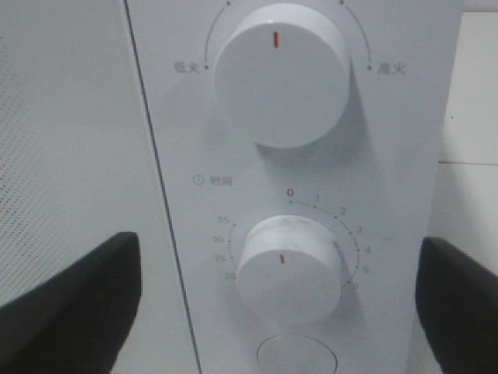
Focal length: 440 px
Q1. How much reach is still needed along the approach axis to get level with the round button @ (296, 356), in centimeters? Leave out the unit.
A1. 4.6

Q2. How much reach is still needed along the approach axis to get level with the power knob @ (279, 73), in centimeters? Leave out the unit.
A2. 1.1

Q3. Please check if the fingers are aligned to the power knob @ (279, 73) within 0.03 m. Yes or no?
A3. no

